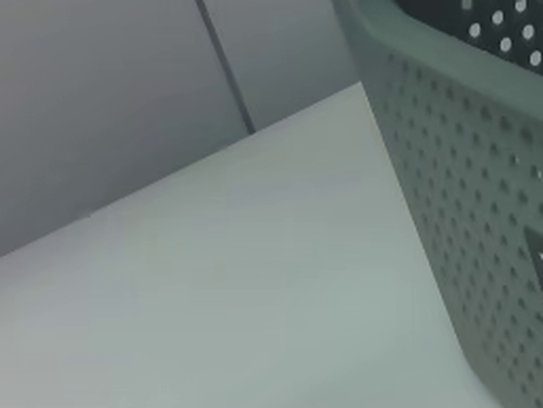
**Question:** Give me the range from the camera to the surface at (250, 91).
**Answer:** Its depth is about 86 cm.

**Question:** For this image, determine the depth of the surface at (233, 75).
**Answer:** I'd say 85 cm.

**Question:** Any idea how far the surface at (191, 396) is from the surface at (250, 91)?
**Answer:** Roughly 38 cm.

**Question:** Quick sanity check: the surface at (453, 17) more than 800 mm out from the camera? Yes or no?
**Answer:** no

